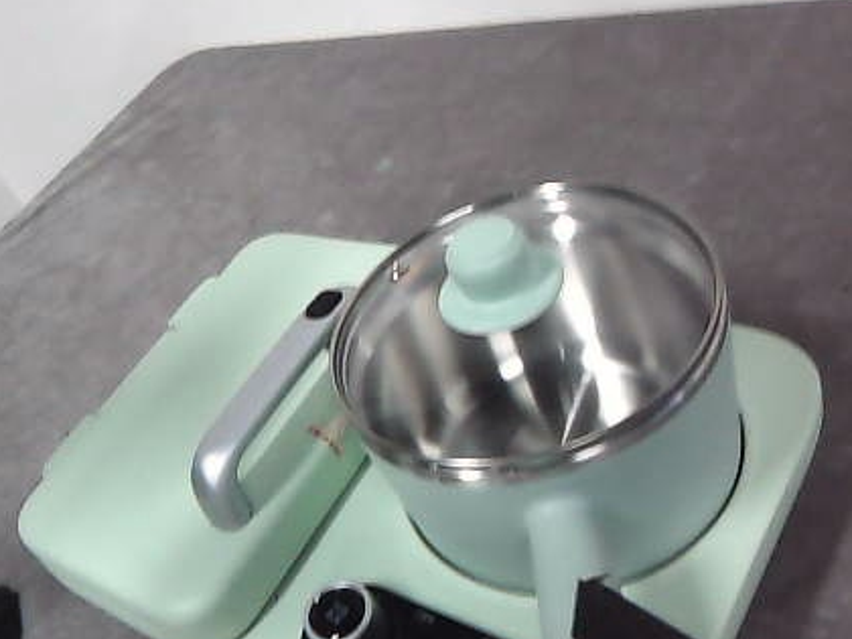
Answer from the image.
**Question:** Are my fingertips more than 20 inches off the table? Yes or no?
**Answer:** No.

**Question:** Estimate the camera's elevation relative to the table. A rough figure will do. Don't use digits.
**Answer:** Sixteen inches.

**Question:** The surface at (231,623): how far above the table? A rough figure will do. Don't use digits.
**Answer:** Three inches.

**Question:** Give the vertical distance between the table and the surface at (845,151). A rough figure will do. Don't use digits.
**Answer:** Zero inches.

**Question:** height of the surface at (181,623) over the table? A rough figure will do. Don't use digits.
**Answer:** Three inches.

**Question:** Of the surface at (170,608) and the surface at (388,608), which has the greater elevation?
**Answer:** The surface at (170,608).

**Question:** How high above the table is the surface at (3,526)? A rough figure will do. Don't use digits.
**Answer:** Zero inches.

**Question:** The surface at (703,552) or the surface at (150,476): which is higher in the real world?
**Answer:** The surface at (150,476).

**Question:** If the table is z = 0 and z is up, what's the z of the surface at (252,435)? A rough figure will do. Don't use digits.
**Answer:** Five inches.

